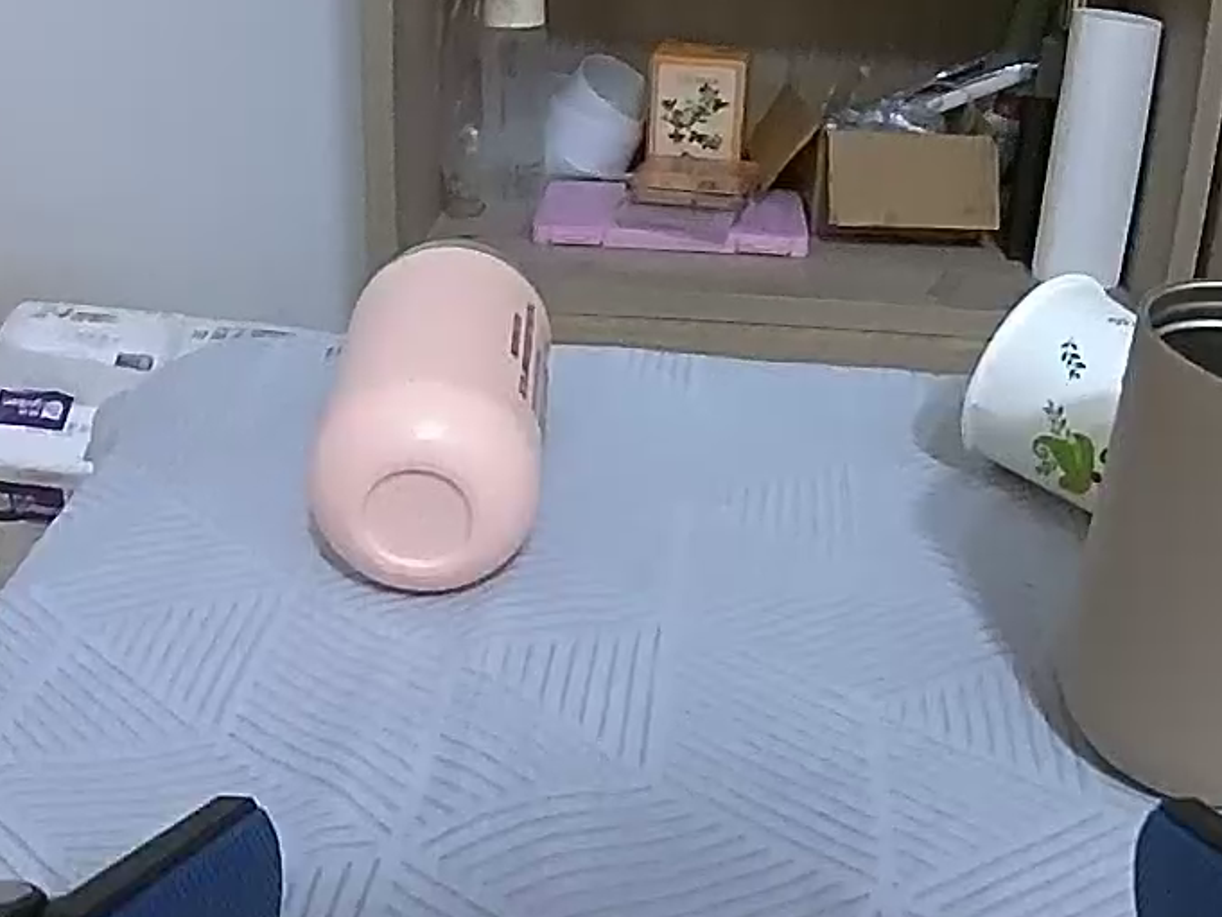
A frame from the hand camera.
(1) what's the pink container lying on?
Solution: a light blue patterned cloth
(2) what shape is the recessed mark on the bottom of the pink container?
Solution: a circle
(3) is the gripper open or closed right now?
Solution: the gripper is open, with its two fingers wide apart.
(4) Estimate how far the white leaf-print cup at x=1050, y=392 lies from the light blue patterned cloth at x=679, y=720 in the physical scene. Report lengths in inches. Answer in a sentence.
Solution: The estimated distance from the white leaf-print cup at x=1050, y=392 to the light blue patterned cloth at x=679, y=720 is 6.0 inches.
